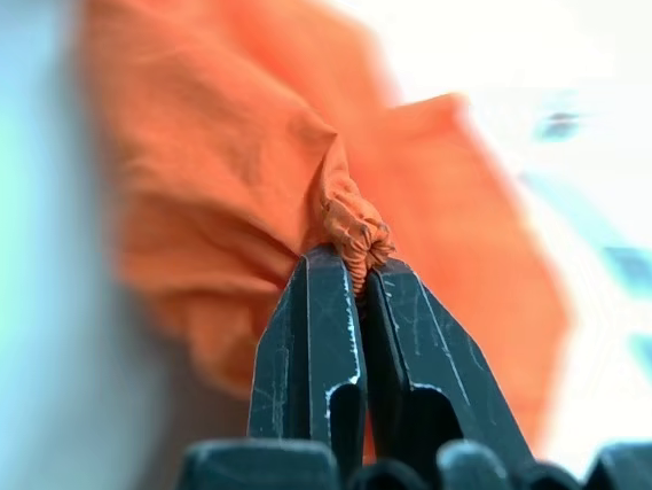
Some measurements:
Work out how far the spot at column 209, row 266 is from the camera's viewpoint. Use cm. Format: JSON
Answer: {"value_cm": 11.3}
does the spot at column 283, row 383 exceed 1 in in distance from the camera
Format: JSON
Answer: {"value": true}
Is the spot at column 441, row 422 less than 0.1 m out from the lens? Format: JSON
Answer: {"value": true}
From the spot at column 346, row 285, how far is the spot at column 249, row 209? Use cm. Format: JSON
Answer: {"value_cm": 4.0}
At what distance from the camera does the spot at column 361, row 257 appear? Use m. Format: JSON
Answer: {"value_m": 0.084}
